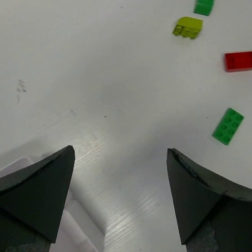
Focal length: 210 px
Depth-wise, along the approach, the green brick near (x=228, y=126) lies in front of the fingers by 163 mm.
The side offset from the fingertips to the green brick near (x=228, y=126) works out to 189 mm to the right.
